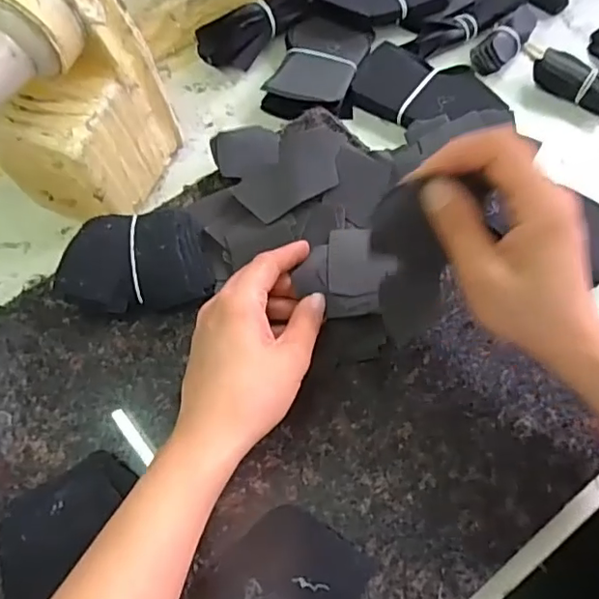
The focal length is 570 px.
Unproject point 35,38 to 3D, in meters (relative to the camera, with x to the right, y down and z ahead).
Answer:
(-0.161, -0.159, 0.344)

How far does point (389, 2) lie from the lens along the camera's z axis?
53.3 cm

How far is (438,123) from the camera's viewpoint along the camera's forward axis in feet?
1.513

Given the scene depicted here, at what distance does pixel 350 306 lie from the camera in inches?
15.01

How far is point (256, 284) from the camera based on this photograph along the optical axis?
33.9 cm

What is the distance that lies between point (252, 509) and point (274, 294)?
140mm

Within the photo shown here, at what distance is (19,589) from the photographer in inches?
13.27

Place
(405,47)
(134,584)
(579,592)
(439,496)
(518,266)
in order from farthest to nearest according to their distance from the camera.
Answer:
(579,592), (405,47), (439,496), (518,266), (134,584)

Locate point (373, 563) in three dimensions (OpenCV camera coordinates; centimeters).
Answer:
(4.5, 16.1, 34.5)

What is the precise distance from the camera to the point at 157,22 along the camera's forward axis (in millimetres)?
526

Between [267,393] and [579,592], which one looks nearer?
[267,393]

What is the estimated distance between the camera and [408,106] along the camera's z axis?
49.9cm

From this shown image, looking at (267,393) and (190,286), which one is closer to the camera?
(267,393)

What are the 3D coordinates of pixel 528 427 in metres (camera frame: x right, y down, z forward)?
(0.153, 0.085, 0.376)

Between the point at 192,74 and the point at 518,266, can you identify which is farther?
the point at 192,74

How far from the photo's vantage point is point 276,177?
43.5 centimetres

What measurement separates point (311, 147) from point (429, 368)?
187 millimetres

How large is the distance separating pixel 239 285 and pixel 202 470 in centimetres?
10.7

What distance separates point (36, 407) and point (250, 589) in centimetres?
19.5

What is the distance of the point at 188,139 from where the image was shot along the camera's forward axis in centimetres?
52.1

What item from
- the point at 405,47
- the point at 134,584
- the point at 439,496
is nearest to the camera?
the point at 134,584

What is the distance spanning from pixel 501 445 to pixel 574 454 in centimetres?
4.6

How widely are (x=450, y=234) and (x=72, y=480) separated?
27.6 cm
